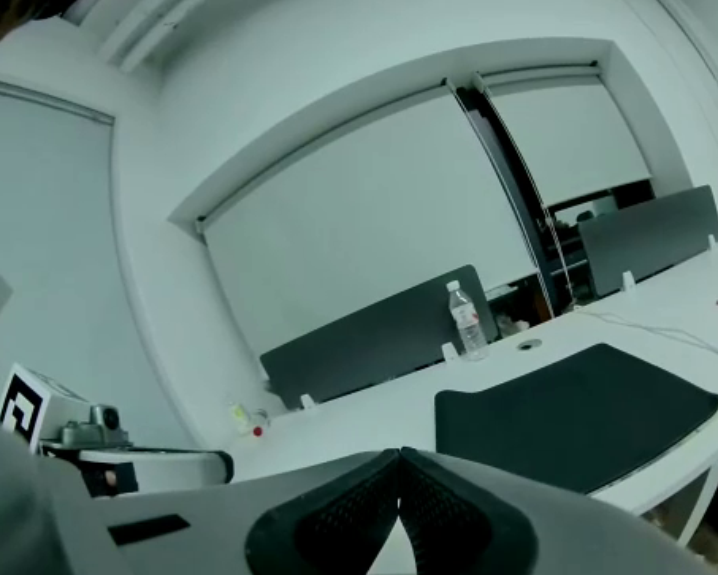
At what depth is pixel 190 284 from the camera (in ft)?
3.252

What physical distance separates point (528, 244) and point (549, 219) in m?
0.185

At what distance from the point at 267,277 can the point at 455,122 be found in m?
0.985

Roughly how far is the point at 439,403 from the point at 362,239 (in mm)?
665

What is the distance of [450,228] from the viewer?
2.740 ft

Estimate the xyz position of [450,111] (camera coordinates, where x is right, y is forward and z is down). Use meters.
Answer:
(0.331, 0.824, -0.712)

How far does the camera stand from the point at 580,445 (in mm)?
173

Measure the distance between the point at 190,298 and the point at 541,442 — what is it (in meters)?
1.224

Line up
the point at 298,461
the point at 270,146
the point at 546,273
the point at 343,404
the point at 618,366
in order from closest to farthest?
the point at 618,366, the point at 298,461, the point at 343,404, the point at 546,273, the point at 270,146

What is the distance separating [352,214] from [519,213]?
0.640m

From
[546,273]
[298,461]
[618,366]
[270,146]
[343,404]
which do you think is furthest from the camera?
[270,146]

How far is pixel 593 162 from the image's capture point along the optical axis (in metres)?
0.716

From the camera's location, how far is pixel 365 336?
2.405 feet

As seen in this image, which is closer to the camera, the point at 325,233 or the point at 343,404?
the point at 343,404

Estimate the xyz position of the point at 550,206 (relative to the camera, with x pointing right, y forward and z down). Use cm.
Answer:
(75.8, 78.7, -36.3)

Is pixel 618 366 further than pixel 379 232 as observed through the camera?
No

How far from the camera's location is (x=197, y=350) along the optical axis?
0.876 metres

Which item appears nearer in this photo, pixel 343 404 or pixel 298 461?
pixel 298 461

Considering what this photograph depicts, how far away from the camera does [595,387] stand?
24.4 centimetres

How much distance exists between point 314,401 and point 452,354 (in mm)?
511

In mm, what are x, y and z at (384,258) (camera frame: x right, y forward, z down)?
(93, 900, -108)

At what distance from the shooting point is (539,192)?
0.792 metres

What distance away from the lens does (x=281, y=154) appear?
3.278 ft
